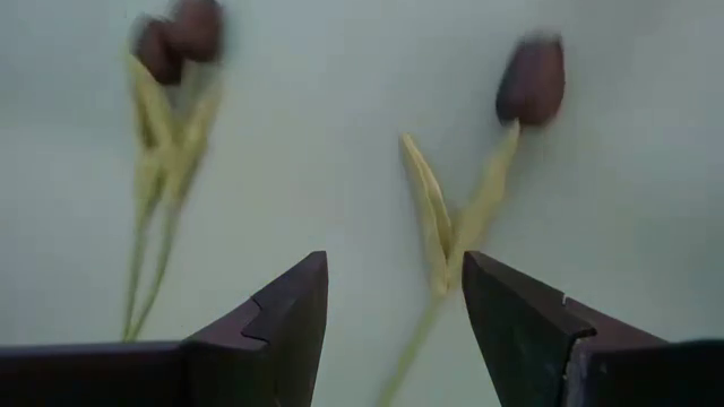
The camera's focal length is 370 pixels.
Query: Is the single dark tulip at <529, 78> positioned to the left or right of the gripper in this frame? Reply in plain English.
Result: Looks like right.
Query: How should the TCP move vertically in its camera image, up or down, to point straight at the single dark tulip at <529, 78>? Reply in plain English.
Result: Move up in the image.
